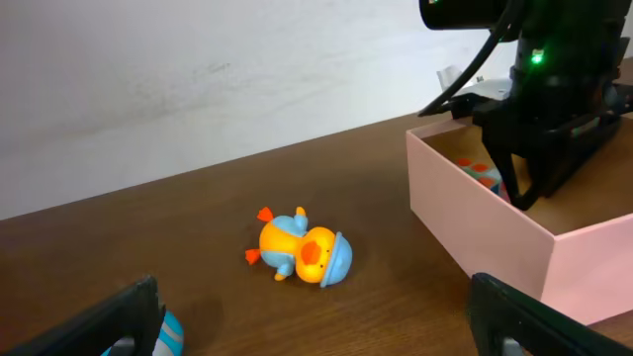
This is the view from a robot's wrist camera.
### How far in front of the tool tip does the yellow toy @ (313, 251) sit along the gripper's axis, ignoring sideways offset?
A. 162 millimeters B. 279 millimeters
A. 162 millimeters

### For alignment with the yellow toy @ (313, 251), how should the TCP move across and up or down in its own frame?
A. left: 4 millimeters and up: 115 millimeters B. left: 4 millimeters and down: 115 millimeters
B. left: 4 millimeters and down: 115 millimeters

